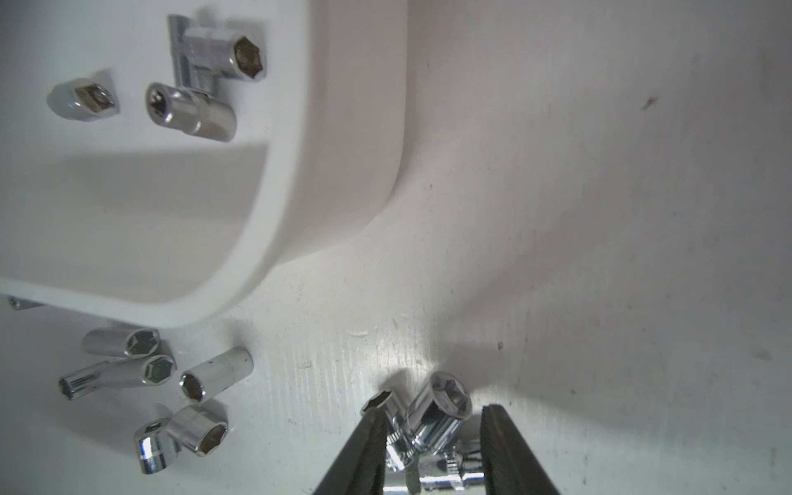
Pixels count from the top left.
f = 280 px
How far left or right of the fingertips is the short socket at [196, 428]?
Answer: Looks like 4.9 inches to the left.
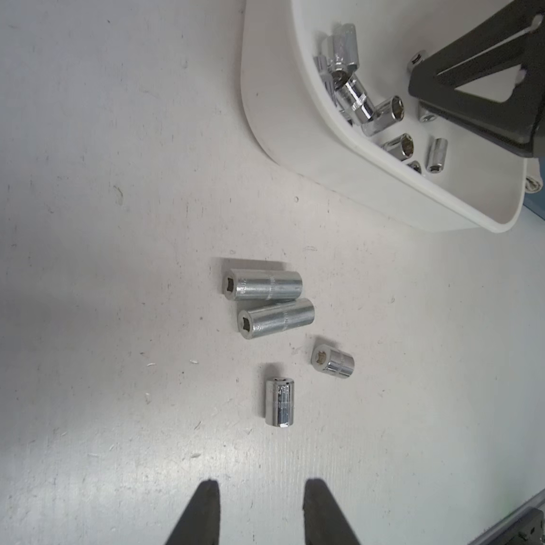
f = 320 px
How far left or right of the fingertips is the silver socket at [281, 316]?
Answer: Looks like 1.0 inches to the right.
